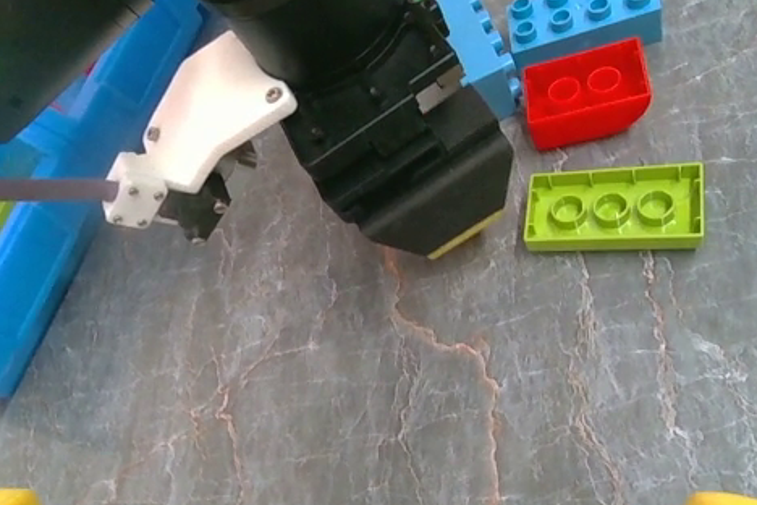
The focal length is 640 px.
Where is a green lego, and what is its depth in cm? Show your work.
Position in the image: (617, 207)
Edges: (526, 208), (703, 206)
Span in the image = √((703 - 526)² + (208 - 206)²) = 177 px
Real span ≈ 6.4 cm
Distance = focal length · real span / span in the image = 640 · 6.4 / 177 = 23.1 cm
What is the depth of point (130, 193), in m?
0.215
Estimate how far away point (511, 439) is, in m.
0.236
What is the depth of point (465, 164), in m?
0.218
